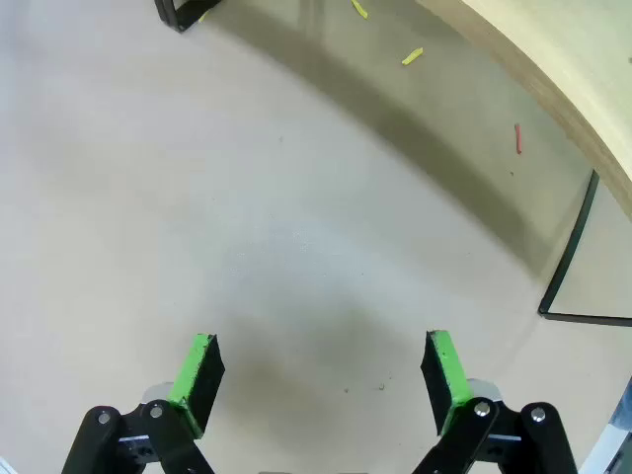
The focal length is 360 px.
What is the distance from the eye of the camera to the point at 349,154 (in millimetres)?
257

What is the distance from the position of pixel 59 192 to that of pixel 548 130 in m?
0.439

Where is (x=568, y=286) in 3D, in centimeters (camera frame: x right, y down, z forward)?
(23.7, 4.0, 27.6)

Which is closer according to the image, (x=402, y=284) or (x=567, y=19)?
(x=567, y=19)

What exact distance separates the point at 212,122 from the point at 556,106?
0.220 metres

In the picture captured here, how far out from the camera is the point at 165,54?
24.4cm

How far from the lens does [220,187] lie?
0.243m

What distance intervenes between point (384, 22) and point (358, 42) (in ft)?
0.126

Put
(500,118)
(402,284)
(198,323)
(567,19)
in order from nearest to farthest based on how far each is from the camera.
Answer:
(567,19), (198,323), (402,284), (500,118)

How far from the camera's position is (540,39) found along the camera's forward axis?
0.104 m

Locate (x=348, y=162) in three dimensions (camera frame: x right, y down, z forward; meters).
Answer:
(0.023, -0.060, 0.256)

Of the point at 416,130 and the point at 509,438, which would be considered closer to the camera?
the point at 509,438

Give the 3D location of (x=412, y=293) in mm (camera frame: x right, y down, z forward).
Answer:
(71, 36, 255)

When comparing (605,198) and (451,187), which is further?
(605,198)

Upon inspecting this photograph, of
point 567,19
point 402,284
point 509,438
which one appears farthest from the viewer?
point 402,284

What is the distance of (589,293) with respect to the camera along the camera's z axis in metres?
0.280

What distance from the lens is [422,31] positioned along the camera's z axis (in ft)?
0.907

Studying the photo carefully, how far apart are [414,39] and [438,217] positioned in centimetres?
16.3

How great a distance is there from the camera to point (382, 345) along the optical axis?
0.816 ft

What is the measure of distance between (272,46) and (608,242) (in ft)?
1.256

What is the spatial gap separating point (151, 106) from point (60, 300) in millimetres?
165

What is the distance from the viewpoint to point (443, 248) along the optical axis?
0.855 feet

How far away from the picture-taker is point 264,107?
251 mm
